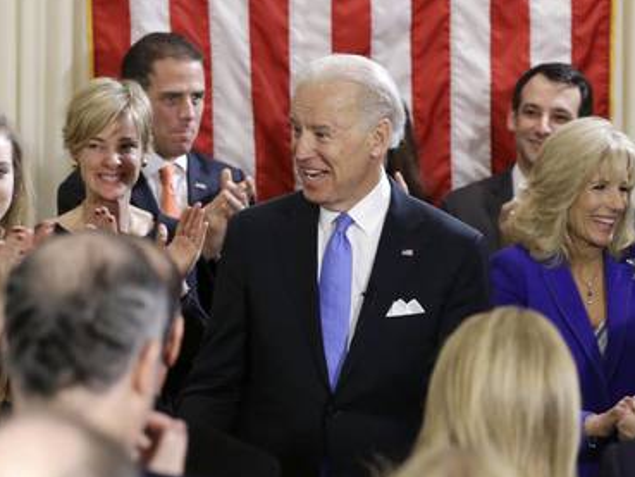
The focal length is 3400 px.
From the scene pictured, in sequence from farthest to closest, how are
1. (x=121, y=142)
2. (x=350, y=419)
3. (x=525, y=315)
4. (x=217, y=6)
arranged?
(x=217, y=6) > (x=121, y=142) > (x=350, y=419) > (x=525, y=315)

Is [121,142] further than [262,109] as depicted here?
No

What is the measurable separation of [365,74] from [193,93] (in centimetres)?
271

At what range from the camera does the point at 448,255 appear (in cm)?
869

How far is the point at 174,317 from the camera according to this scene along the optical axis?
17.1ft

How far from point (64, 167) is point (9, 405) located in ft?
11.2

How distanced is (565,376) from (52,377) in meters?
1.23

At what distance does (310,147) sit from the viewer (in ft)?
29.1

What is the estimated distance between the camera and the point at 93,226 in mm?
10309

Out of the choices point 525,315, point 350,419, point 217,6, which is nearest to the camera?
point 525,315

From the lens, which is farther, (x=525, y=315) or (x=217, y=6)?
(x=217, y=6)

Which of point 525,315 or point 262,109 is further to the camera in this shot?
point 262,109

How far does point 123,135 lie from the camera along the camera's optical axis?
34.2 feet

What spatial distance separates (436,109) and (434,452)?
842 cm

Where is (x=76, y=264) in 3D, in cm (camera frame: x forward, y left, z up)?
(487, 35, -4)

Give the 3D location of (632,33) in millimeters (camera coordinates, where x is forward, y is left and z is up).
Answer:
(12560, -1165, 758)

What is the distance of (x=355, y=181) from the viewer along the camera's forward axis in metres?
8.84

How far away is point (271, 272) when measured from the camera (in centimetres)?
868

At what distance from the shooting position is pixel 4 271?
9200mm

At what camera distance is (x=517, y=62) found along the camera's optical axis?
12.5 meters

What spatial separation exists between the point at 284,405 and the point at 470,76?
4.18 meters

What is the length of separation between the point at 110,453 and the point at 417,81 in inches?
351

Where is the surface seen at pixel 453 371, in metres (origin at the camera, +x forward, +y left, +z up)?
(5.74, -0.23, -0.22)
